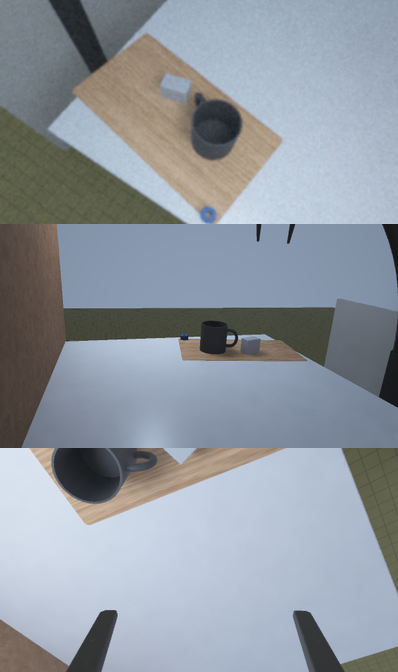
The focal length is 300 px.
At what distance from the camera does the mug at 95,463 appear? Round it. Approx. 0.45 m
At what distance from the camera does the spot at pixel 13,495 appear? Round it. Approx. 0.49 m
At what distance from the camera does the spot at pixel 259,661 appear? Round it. Approx. 0.73 m
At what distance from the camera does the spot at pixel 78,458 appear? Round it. Approx. 0.43 m
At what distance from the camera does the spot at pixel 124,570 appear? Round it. Approx. 0.57 m
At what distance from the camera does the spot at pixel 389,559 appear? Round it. Approx. 1.45 m
